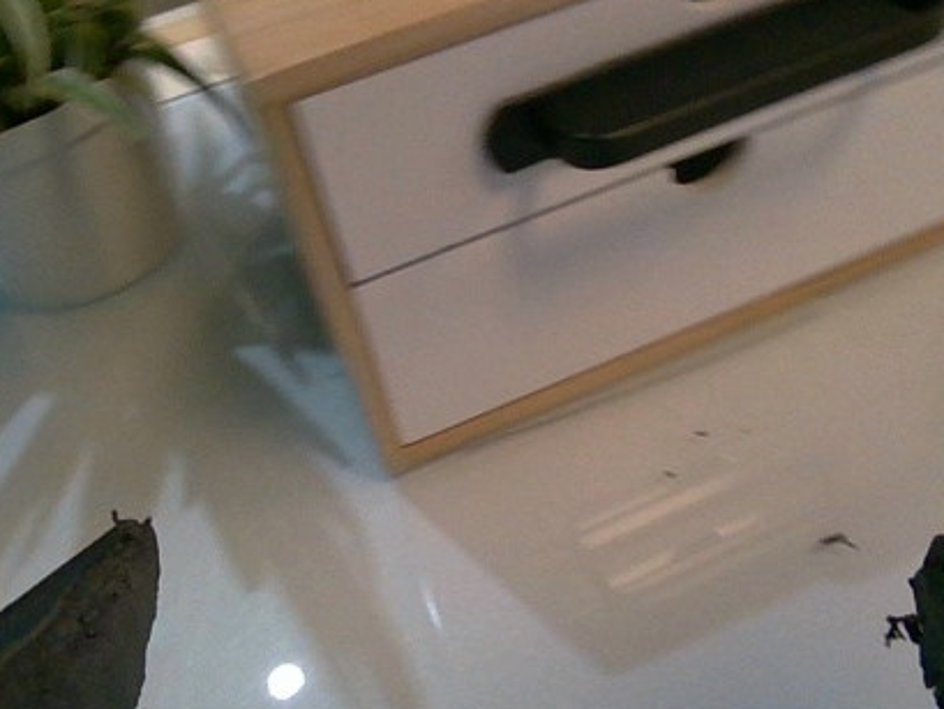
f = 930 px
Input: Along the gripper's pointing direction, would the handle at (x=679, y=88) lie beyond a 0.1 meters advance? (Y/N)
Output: Y.
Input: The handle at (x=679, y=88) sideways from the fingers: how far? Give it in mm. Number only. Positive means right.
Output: 75
